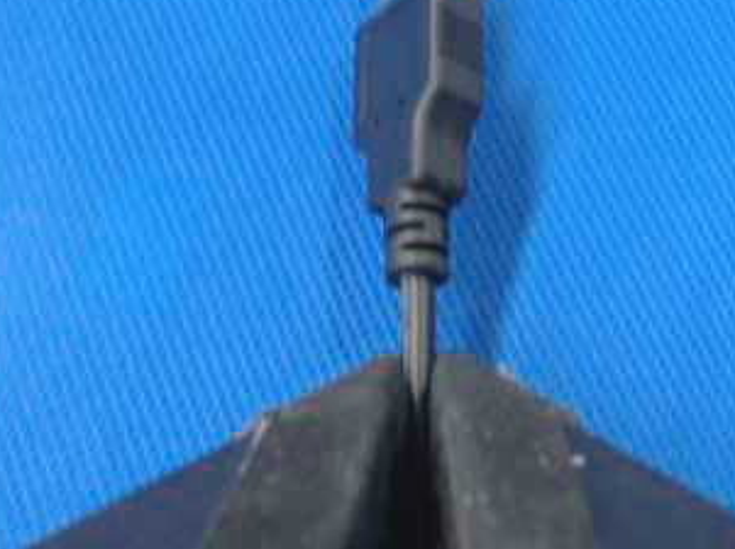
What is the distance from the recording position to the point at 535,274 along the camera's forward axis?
16.3 cm

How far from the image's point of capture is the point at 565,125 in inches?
6.45

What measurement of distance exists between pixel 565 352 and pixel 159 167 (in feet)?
0.150

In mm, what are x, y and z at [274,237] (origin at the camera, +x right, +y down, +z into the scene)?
(-9, -4, 160)

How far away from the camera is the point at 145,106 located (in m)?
0.168

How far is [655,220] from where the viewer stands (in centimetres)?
15.8

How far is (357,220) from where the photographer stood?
164mm

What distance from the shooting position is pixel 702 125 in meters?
0.163

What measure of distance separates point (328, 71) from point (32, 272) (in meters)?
0.037

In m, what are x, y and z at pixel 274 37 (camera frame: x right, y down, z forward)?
(-0.010, -0.025, 0.171)

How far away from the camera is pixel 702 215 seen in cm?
15.8

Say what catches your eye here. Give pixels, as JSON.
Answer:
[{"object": "wire", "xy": [418, 71]}]

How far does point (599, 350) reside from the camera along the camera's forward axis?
158 millimetres

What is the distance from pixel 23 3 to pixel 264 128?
31mm
